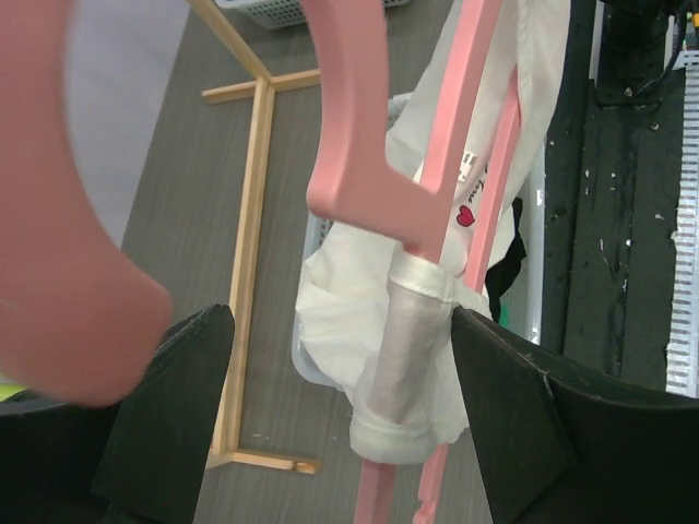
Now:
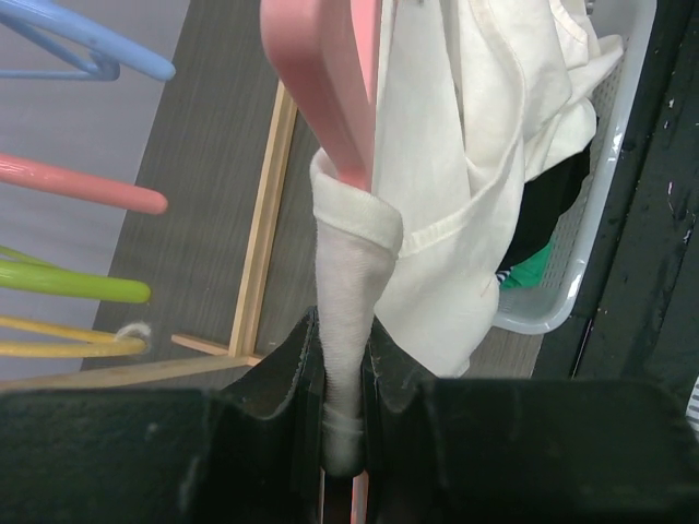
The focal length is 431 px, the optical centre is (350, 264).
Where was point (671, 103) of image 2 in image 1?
[587, 173]
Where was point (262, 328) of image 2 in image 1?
[245, 420]
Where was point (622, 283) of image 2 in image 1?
[578, 334]
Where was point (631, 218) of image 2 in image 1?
[575, 274]
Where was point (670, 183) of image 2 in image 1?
[600, 241]
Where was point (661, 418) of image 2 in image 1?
on the gripper
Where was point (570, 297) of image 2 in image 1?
hidden
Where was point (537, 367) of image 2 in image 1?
hidden
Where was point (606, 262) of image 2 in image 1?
[561, 316]
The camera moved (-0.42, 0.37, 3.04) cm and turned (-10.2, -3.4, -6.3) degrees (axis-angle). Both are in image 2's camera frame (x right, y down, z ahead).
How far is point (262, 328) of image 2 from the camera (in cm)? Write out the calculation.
In image 1: (245, 420)
Lens distortion: small
Without the rotation = (245, 420) rotated by (10.2, 3.4, 6.3) degrees = (264, 326)
Parallax in x = 264 - 262 = 2 px, too small to triangulate
Estimated depth ≈ 62.4 cm
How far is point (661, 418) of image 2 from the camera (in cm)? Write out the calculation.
In image 1: it moves with the camera, so can't triangulate
Estimated depth ≈ 3.3 cm
